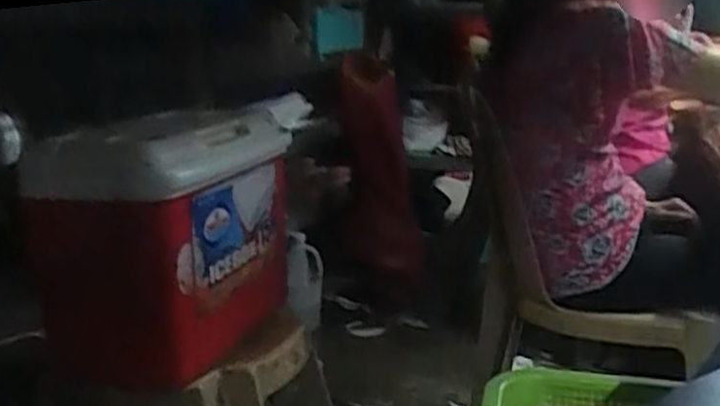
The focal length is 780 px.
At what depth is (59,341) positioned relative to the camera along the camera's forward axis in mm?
1038

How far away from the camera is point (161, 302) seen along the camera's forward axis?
0.94m

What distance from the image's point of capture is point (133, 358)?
98.6 cm

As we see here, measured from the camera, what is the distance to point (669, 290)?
1.29 m

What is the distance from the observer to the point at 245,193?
99.0 cm

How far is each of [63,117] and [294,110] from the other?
2.128 ft

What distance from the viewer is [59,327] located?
103.1 cm

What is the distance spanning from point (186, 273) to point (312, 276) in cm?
84.8

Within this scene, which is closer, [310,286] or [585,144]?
[585,144]

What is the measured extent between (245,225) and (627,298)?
717mm

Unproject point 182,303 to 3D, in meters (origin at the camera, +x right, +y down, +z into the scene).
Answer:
(-0.208, 0.118, 0.916)

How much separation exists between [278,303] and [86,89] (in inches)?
20.75

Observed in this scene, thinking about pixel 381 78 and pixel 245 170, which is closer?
pixel 245 170

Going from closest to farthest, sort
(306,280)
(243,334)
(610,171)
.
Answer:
(243,334), (610,171), (306,280)

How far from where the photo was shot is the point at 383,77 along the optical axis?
1.80 m

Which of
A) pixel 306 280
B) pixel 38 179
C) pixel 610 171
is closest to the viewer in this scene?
pixel 38 179

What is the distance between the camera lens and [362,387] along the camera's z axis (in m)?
1.62

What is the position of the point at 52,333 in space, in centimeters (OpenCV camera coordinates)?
(-41.1, 17.5, 104.1)

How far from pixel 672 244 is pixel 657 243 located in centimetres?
2.4

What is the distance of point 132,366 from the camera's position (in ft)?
3.24

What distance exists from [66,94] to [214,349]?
60.8 cm

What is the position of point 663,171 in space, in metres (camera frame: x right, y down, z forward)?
(0.730, -0.076, 1.871)
